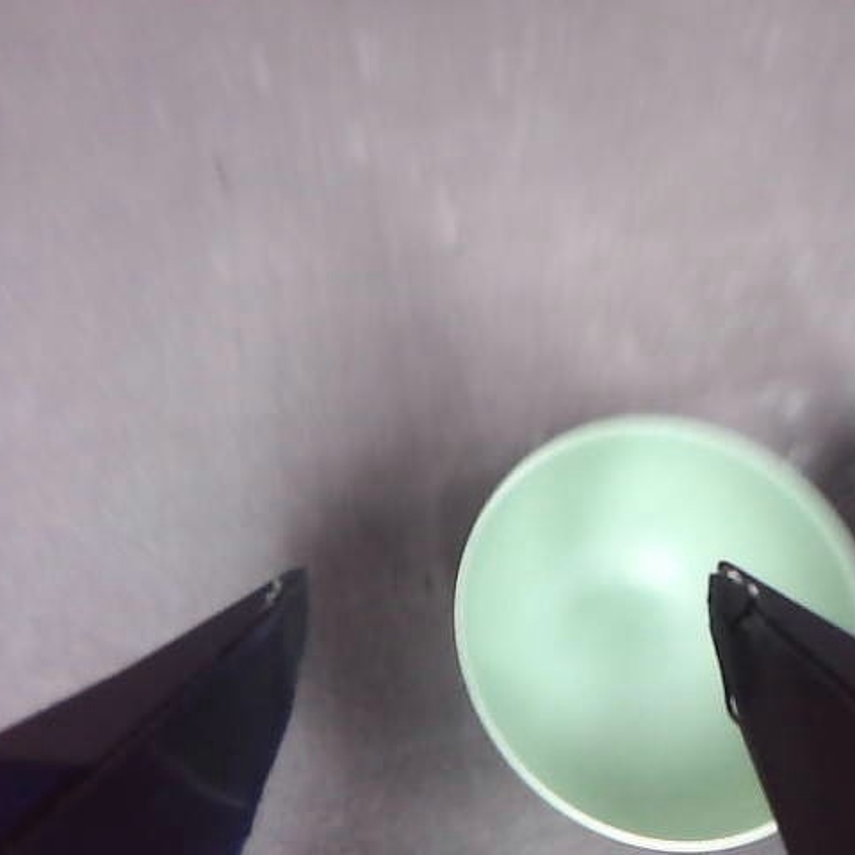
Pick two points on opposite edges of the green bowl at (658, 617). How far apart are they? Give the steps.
Actual size ≈ 15.5 cm
Edge pixels: (549, 803), (760, 448)
Size in pixels = √((760 − 549)² + (803 − 448)²) = 413 px
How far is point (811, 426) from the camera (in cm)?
41.9
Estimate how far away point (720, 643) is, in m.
0.127
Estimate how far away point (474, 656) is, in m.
0.283
